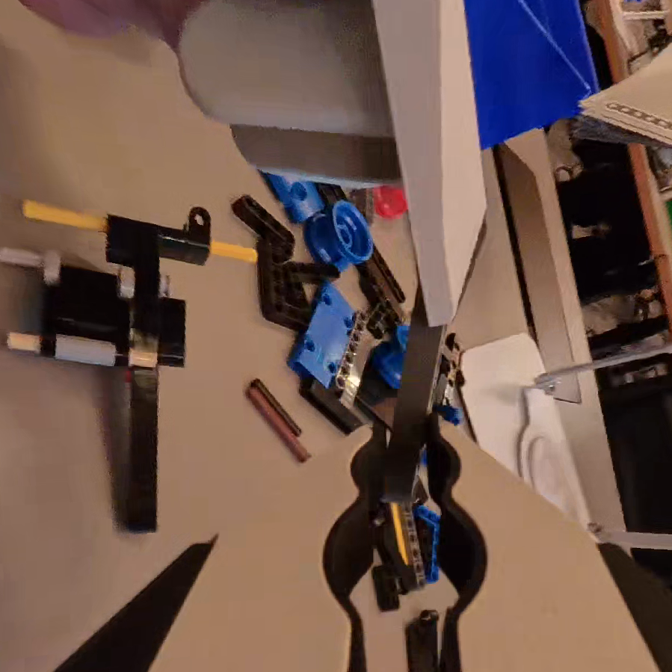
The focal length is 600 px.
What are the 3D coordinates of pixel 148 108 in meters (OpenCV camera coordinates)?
(-0.070, -0.083, 0.279)

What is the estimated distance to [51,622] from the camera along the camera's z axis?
0.561 ft

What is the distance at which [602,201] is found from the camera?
1.931 meters

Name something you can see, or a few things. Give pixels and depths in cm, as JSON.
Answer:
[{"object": "beam", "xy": [412, 389], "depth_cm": 14.0}, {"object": "yellow axle", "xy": [67, 215], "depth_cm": 21.5}]

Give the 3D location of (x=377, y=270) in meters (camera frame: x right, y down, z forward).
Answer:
(0.026, -0.032, 0.358)

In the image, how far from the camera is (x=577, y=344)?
2.110 ft

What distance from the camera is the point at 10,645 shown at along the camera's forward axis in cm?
16.1

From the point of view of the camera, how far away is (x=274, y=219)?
0.304m

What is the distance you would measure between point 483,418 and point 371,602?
18.1 cm

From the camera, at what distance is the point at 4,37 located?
241mm

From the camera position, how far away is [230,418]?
0.250 metres

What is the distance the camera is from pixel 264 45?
0.140 m
